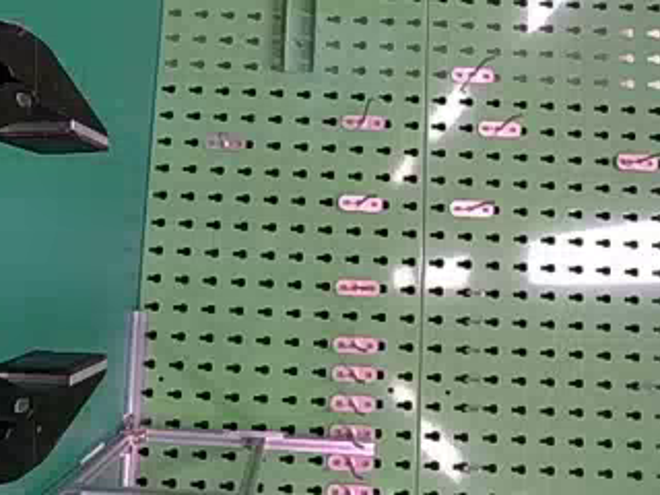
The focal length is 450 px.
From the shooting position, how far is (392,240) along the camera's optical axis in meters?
0.850

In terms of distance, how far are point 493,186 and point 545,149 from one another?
0.126 m

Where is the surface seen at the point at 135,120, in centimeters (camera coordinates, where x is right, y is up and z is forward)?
(-33.8, 22.0, 74.7)

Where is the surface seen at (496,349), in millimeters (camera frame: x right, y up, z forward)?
(310, -192, 859)

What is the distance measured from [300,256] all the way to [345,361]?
0.213 m

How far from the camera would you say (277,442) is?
776mm

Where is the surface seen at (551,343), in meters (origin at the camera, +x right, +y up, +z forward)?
(0.412, -0.179, 0.859)

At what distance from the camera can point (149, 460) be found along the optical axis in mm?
778

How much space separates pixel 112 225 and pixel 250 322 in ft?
0.969

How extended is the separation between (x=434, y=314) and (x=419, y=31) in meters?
0.554

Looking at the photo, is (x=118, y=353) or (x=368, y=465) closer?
(x=118, y=353)

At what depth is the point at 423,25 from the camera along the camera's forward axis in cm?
89.8

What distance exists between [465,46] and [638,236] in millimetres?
495

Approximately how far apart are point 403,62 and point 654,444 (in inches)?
33.62

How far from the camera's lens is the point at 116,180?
678 millimetres

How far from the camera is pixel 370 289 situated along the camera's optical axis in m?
0.838

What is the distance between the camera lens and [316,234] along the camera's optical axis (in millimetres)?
839

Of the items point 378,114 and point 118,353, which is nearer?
point 118,353

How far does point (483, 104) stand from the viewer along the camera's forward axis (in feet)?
2.926

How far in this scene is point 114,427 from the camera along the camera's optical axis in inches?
28.38
